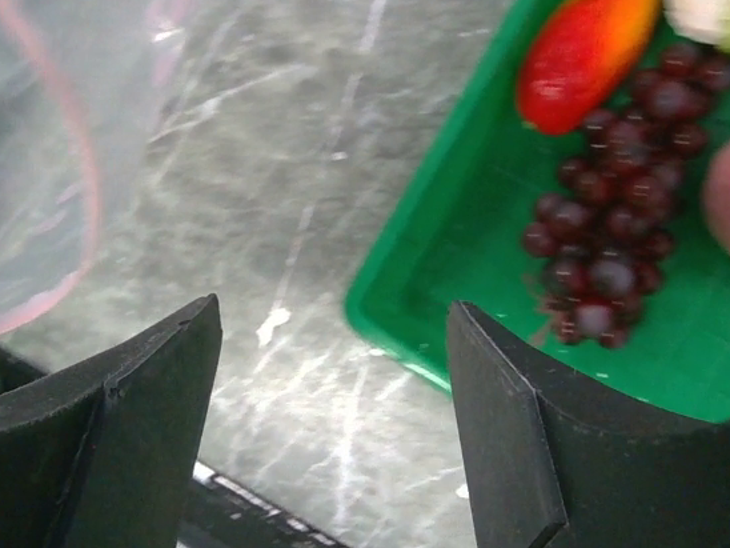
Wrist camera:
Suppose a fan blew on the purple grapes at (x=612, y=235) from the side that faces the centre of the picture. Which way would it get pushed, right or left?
right

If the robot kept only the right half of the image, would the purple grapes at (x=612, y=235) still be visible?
yes

